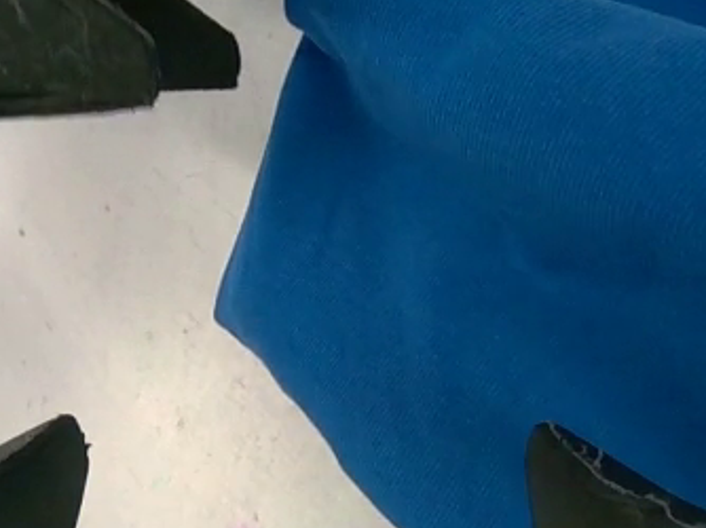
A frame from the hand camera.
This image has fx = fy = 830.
Q1. Is the gripper currently to the right of the blue cloth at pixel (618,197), so that it must move left?
A1. no

